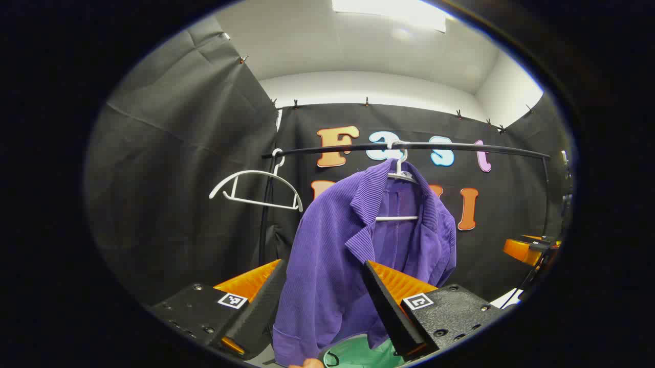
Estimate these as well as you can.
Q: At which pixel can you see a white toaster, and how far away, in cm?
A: No white toaster visible
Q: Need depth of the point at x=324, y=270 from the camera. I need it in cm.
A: ~19.8 cm
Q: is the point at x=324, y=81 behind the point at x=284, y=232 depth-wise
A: Yes
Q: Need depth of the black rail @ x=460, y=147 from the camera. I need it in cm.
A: ~26.3 cm
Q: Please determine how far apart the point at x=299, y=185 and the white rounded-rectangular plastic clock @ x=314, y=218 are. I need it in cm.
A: Not in this picture
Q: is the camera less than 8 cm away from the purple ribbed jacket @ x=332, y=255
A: No
